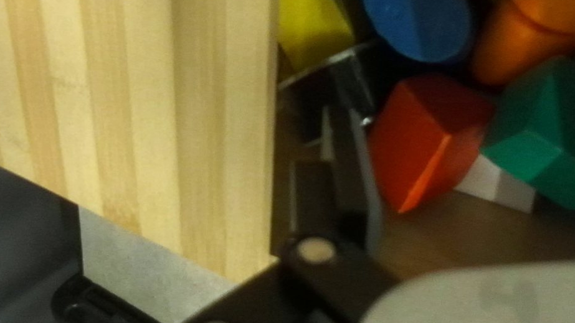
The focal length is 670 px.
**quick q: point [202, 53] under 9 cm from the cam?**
no

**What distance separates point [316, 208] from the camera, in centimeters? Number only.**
12.7

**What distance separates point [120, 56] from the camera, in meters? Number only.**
0.233

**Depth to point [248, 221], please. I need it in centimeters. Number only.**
23.6

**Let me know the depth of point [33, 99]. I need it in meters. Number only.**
0.272

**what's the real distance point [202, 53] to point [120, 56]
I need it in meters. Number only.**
0.037

